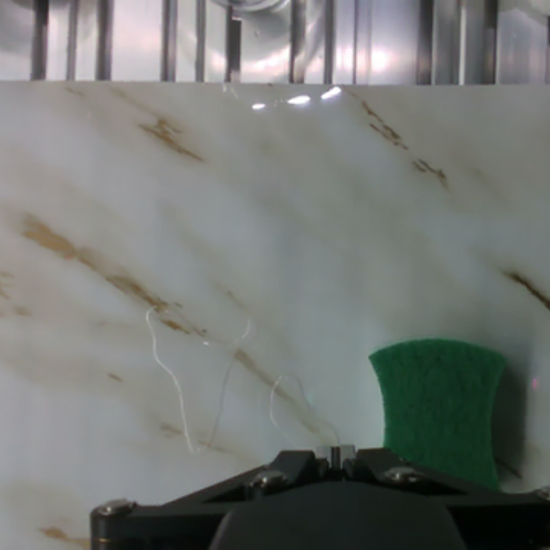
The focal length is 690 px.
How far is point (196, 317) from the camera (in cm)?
42.6
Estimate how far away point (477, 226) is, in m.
0.428
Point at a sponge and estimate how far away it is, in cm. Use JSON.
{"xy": [437, 373], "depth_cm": 39.5}
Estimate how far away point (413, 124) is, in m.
0.429
